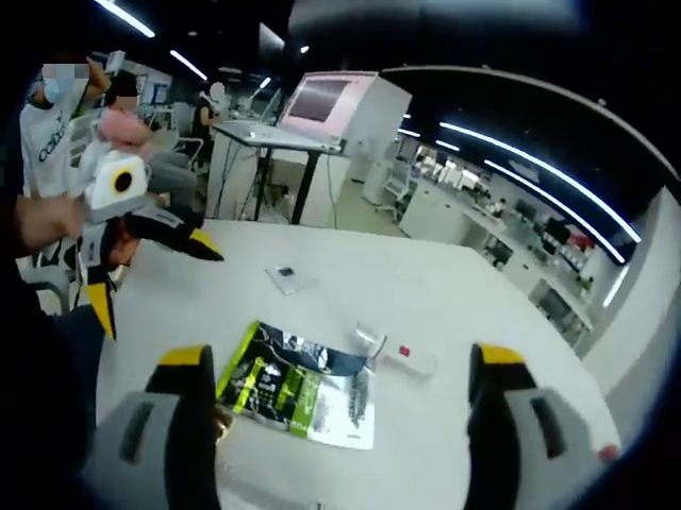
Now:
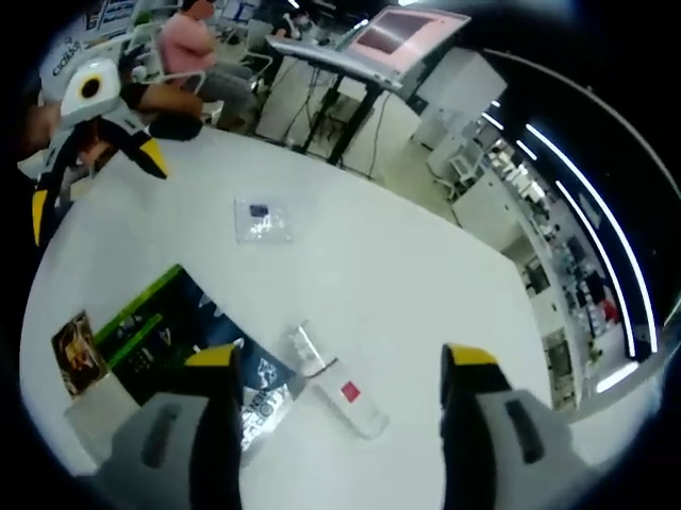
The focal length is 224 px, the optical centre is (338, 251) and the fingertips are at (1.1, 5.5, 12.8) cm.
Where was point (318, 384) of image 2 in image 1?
[384, 355]
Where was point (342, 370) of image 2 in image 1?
[393, 341]
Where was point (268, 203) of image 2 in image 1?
[289, 265]
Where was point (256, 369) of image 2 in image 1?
[343, 364]
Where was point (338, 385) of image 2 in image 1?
[396, 350]
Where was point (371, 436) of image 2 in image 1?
[431, 373]
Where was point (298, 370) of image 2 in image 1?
[367, 355]
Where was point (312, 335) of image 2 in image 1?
[366, 327]
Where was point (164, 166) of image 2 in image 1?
[216, 253]
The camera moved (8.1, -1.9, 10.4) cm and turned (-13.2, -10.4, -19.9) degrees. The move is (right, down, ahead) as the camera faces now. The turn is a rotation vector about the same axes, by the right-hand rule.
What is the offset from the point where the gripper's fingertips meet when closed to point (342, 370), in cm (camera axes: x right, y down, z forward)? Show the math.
In image 1: (393, 341)
Lens distortion: small
Corrected for the turn = (393, 341) rotated by (13.2, 10.4, 19.9) degrees = (407, 308)
Parallax in x = 407 - 342 = 65 px
Pixels from centre = 407 - 338 = 69 px
Depth = (focal length * move right - pixels from centre * move ahead) / parallax = (224 * 8.1 - 69 * 10.4) / 65 = (1814.4 - 717.6) / 65 = 1096.8 / 65 = 16.9 cm
Right of the camera: about 0.3 cm
Down from the camera: about 10.0 cm
From the fingertips = (right, down, depth) - fingertips = (0.3, 10.0, 16.9) - (1.1, 5.5, 12.8) = (-0.8, 4.5, 4.1) cm
Between the fingers? no
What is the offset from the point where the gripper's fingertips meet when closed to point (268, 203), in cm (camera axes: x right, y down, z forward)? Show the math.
In image 1: (289, 265)
Lens distortion: small
Corrected for the turn = (289, 265) rotated by (13.2, 10.4, 19.9) degrees = (336, 204)
Parallax in x = 336 - 268 = 68 px
Pixels from centre = 336 - 338 = -2 px
Depth = (focal length * move right - pixels from centre * move ahead) / parallax = (224 * 8.1 - (-2) * 10.4) / 68 = (1814.4 - (-20.8)) / 68 = 1835.2 / 68 = 27.0 cm
Right of the camera: about -8.9 cm
Down from the camera: about -6.1 cm
From the fingertips = (right, down, depth) - fingertips = (-8.9, -6.1, 27.0) - (1.1, 5.5, 12.8) = (-10.0, -11.6, 14.2) cm
Between the fingers? no
